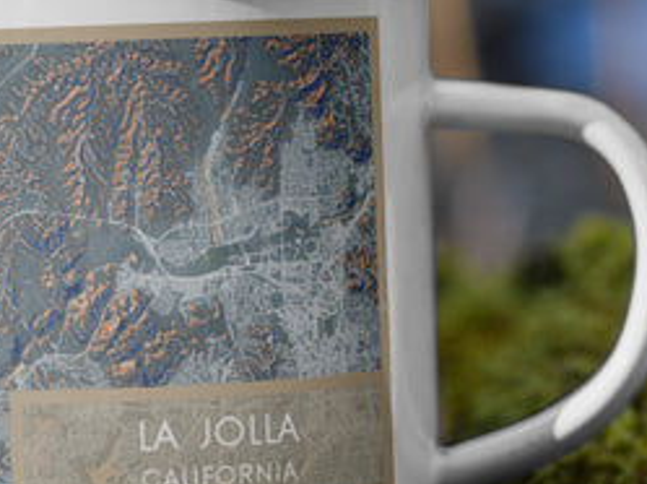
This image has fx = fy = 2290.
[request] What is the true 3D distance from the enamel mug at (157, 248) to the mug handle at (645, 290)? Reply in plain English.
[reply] approx 7.1 cm
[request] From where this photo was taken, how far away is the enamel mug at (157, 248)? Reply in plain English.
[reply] It's about 29.4 cm away.
